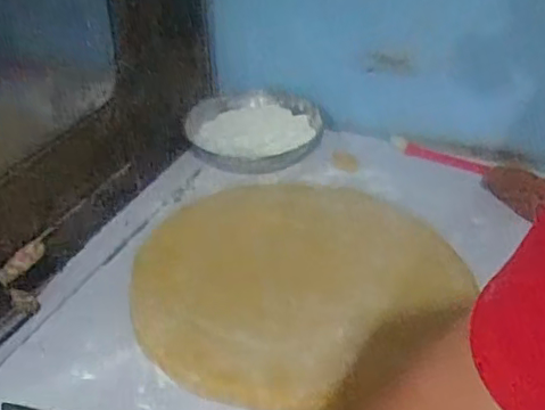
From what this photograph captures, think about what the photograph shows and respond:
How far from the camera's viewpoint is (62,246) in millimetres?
1036

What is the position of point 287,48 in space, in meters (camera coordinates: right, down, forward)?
(0.026, -0.277, 1.200)

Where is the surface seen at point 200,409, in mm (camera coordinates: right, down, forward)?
(-82, 235, 773)

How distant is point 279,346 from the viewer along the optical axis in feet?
2.72

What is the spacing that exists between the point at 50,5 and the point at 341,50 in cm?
52.0

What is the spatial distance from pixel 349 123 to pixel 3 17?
62.8cm

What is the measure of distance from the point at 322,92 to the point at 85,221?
1.747ft

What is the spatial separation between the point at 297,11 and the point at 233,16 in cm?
10.4

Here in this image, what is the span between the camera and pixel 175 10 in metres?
1.06

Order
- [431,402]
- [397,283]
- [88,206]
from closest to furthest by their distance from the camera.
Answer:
[431,402] → [397,283] → [88,206]

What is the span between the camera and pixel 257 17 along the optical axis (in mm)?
1093

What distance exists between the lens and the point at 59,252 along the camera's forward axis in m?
1.03

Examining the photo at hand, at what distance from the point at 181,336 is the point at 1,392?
217 millimetres

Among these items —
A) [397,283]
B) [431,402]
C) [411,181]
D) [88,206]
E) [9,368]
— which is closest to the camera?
[431,402]

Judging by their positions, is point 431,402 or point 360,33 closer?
point 431,402

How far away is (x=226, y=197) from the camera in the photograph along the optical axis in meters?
1.08

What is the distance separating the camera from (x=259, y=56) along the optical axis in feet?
4.00

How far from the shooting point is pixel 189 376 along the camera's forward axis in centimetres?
78.6

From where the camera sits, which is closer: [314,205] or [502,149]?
[314,205]

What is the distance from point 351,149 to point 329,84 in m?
0.15

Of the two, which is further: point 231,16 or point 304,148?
point 304,148

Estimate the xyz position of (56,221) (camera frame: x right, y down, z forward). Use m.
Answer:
(-0.328, 0.025, 1.031)

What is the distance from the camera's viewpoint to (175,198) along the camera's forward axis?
46.14 inches
